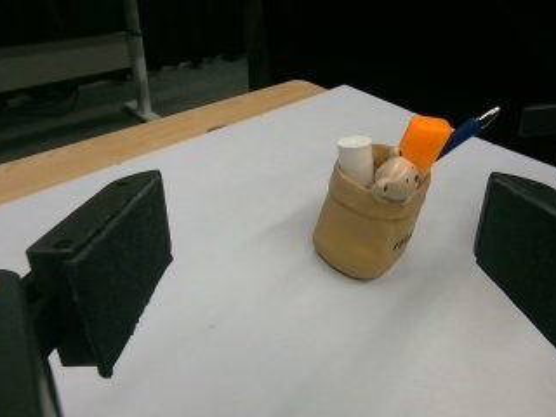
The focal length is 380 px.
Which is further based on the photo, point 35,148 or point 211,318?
point 35,148

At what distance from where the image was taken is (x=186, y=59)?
7.976 feet

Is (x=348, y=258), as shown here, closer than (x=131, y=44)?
Yes

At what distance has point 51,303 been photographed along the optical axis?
66mm

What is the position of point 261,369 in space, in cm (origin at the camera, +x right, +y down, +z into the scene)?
(-1.0, 9.8, 22.9)

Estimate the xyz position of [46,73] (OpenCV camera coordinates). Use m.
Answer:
(-0.923, -0.538, 1.539)

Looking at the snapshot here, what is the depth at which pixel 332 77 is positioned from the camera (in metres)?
1.208

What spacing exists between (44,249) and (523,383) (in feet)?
0.913

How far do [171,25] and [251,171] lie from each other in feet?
7.241

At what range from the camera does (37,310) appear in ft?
0.210

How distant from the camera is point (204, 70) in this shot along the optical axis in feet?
8.119

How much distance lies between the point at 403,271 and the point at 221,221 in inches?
6.29

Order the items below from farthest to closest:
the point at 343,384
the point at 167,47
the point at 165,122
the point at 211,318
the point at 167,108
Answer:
the point at 167,47
the point at 167,108
the point at 165,122
the point at 211,318
the point at 343,384

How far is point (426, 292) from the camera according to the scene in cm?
28.6

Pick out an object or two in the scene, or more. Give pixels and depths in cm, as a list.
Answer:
- blue pen (468,131): 25.8 cm
- orange highlighter (426,141): 23.5 cm
- white tube (357,157): 25.7 cm
- small tan pouch (365,228): 26.4 cm

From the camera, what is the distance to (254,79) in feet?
5.145

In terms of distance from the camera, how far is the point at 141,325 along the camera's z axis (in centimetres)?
24.7

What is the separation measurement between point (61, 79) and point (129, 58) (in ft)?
0.964
